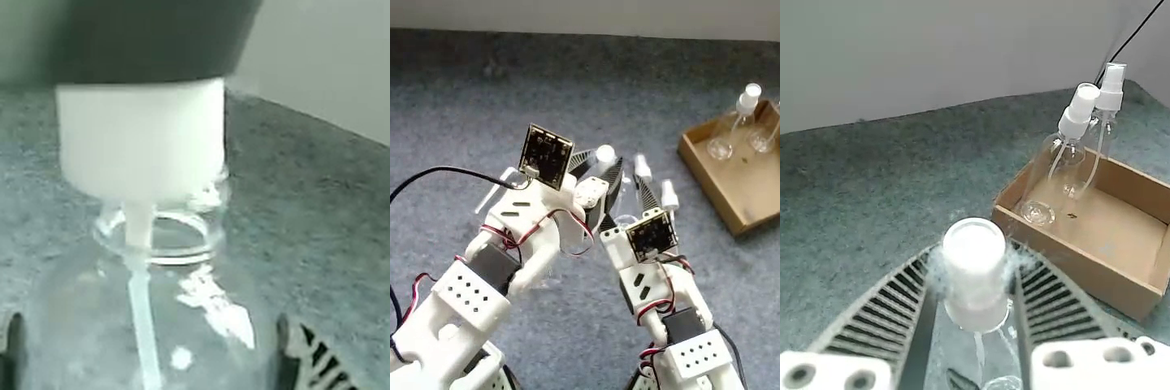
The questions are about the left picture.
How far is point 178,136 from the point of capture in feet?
0.311

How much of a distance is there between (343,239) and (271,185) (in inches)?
1.86

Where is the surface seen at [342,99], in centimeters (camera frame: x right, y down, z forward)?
(8.8, -5.8, 44.9)

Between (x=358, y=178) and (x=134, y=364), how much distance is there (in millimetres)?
321

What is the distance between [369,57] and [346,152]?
0.184 ft

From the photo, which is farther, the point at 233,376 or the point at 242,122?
the point at 242,122

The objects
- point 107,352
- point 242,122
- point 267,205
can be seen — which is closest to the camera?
point 107,352

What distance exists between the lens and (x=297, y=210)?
372mm

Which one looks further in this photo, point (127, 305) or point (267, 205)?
point (267, 205)

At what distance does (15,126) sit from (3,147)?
21 millimetres

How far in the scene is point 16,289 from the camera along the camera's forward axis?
278 mm

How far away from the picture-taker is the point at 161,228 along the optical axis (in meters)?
0.108

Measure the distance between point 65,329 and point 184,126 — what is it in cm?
3.8

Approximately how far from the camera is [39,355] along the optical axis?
0.370 ft

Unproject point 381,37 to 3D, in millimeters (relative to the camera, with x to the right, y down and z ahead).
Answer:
(104, -88, 423)

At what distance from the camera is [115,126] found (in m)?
0.092

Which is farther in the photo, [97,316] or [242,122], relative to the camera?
[242,122]

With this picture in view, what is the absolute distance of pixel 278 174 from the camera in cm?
39.5

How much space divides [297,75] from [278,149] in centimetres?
6.1

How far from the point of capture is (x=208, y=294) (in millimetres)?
111

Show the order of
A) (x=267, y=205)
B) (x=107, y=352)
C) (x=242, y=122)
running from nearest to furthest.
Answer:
(x=107, y=352), (x=267, y=205), (x=242, y=122)

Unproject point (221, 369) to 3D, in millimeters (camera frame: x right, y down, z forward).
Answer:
(4, 27, 112)

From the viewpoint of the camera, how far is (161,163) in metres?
0.095
